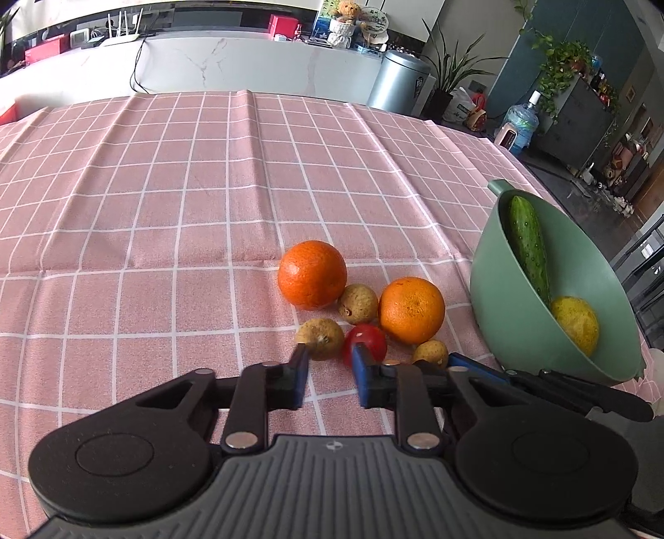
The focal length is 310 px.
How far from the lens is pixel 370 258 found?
248 millimetres

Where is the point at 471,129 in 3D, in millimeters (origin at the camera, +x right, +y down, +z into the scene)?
(1041, -1114, 1976)

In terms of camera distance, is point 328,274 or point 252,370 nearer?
point 252,370

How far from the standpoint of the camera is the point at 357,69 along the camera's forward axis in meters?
1.405

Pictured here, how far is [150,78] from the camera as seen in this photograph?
1.079m

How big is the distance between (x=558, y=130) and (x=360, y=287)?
301.4 centimetres

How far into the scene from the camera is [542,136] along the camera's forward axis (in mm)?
2035

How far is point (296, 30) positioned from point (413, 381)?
5.743ft

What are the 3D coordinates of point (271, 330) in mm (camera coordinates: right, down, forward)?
(-38, 32, 185)

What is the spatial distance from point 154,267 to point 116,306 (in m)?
0.039

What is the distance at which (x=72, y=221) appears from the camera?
0.601ft

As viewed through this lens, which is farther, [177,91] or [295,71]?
[295,71]

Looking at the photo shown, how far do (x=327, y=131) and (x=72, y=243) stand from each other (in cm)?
32.3

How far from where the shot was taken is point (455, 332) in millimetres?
223

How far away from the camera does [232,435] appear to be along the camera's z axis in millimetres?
60

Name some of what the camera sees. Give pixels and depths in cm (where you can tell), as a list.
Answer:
- red cherry tomato (367,337)
- bowl (511,315): 17.4 cm

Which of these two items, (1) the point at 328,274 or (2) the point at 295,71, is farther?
(2) the point at 295,71

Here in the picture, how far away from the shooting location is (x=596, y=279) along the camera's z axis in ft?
0.793
